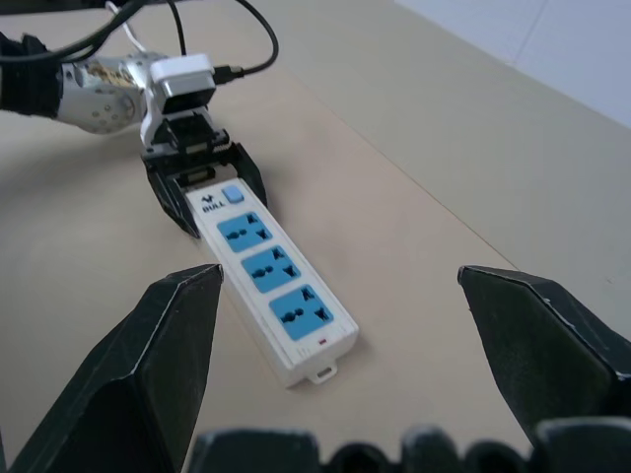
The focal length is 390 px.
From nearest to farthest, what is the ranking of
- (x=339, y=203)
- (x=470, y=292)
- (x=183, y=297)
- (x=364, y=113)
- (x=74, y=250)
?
1. (x=183, y=297)
2. (x=470, y=292)
3. (x=74, y=250)
4. (x=339, y=203)
5. (x=364, y=113)

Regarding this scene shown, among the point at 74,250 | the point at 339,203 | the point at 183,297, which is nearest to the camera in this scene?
the point at 183,297

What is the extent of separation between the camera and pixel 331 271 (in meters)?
0.336

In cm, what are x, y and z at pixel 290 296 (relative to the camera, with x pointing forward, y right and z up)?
(27.4, -1.4, -4.2)

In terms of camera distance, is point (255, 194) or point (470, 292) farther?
point (255, 194)

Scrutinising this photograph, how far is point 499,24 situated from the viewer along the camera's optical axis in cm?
64.0

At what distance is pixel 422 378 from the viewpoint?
0.924ft

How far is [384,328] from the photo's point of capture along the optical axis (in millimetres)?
306

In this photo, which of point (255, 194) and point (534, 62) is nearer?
point (255, 194)

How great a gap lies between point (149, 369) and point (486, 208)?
0.423 m

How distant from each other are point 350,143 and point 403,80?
0.210m

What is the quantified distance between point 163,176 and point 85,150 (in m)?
0.131

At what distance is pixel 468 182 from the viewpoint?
0.447 m

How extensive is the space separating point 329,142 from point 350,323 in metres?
0.266

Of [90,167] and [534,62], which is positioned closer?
[90,167]

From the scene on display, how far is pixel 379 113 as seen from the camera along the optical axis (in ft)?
1.735

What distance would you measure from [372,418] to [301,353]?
0.219 ft

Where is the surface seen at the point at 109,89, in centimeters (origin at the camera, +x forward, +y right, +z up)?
(34.3, -17.8, 13.1)

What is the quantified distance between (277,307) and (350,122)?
318 millimetres

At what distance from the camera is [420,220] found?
0.396 metres

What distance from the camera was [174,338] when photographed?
0.070 m

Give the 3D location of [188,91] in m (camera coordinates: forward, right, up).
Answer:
(0.291, -0.091, 0.109)

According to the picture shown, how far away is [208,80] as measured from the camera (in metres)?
0.296
